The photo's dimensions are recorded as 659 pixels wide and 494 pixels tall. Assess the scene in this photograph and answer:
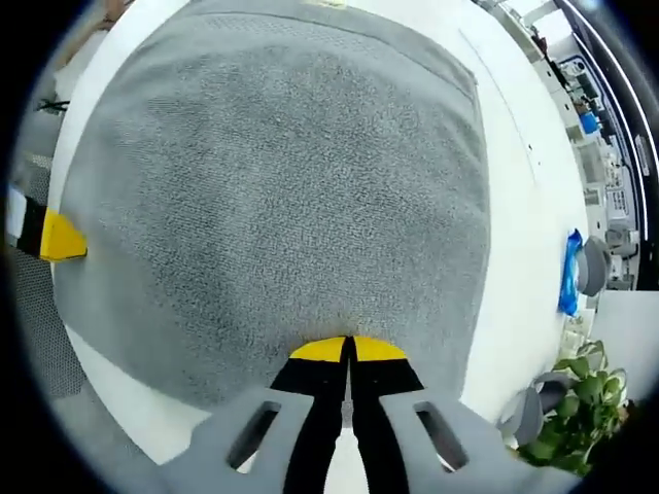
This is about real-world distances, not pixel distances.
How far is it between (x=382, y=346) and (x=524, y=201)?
239mm

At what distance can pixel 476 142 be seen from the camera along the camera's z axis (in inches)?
6.04

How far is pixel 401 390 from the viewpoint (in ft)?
0.20

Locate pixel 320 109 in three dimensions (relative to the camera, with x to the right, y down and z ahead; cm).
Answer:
(-1.2, -7.6, 11.2)

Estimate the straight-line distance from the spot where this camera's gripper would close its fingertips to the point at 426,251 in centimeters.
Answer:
6.3

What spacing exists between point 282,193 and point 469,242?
130mm

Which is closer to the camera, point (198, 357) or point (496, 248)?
point (198, 357)

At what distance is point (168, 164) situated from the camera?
8.6cm

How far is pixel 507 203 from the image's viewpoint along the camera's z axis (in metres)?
0.17

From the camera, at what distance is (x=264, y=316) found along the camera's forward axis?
10.0 centimetres

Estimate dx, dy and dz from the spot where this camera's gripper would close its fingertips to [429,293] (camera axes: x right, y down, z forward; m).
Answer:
(0.045, -0.020, 0.002)

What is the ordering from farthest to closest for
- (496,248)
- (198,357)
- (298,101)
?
(496,248), (298,101), (198,357)

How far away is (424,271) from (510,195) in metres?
0.15

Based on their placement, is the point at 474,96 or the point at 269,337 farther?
the point at 474,96

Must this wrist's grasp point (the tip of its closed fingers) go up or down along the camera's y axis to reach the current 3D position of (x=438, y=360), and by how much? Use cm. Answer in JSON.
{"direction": "down", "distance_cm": 3.4}

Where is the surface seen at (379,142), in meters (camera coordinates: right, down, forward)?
(0.023, -0.059, 0.121)

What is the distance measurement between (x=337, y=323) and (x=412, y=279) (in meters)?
0.05

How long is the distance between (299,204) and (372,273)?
0.05 m

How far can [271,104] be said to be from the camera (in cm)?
10.3

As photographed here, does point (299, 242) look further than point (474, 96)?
No

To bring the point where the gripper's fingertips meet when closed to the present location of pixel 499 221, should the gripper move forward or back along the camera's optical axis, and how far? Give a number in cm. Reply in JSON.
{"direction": "forward", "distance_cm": 3.9}

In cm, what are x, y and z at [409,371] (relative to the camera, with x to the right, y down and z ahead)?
(2.7, 5.3, 7.3)

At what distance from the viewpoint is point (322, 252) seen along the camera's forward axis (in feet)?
0.36

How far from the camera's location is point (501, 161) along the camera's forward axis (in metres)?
0.17

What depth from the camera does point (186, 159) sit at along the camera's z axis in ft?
0.29

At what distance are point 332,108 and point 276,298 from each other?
112 millimetres

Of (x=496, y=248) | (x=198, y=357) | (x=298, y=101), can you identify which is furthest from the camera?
(x=496, y=248)
